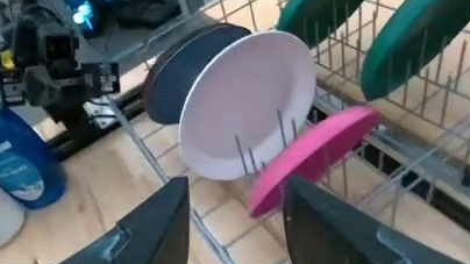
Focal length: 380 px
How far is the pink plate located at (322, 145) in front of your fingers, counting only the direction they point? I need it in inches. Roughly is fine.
Roughly 10 inches.

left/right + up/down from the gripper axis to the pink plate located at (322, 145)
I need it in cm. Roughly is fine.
11 centimeters right, 9 centimeters down.

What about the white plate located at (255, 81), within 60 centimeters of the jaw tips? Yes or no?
Yes.

